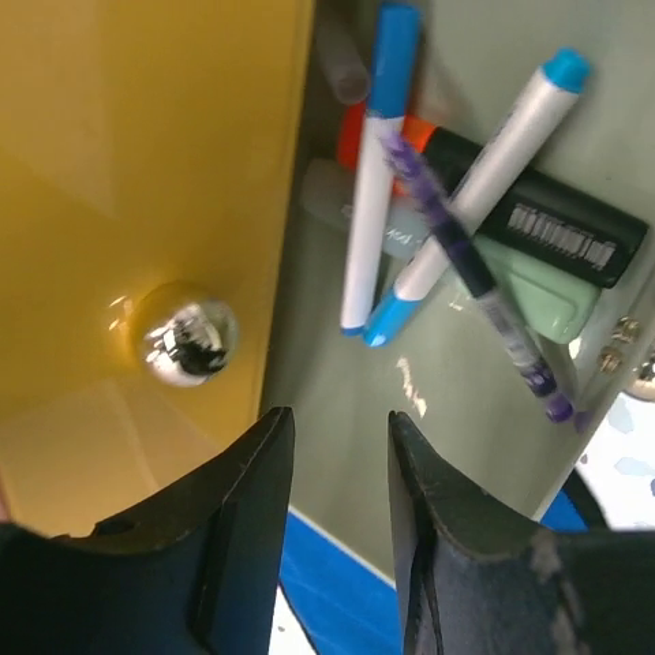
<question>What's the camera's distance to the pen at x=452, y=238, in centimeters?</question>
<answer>Somewhere near 16.2 centimeters.</answer>
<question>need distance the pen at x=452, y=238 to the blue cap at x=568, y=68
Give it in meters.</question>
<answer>Roughly 0.054 meters in a straight line.</answer>
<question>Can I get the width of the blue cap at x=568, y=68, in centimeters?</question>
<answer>Somewhere near 1.1 centimeters.</answer>
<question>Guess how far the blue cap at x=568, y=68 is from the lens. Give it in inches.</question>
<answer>I'd estimate 5.4 inches.</answer>
